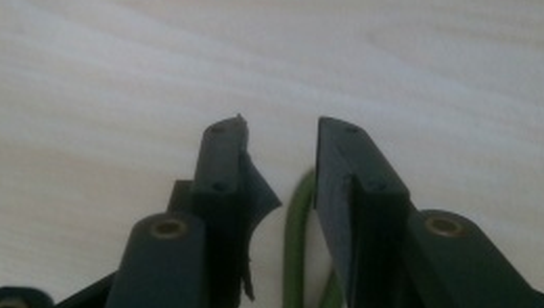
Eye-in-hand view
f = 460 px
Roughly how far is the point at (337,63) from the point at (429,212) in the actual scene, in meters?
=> It's about 0.097 m.
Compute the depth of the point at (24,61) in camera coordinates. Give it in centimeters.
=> 17.4 cm, roughly.
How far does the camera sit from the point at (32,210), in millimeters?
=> 168 mm.
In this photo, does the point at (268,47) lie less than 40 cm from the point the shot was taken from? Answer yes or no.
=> Yes
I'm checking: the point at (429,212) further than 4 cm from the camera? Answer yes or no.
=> Yes
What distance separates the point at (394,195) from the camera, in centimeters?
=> The depth is 7.3 cm.
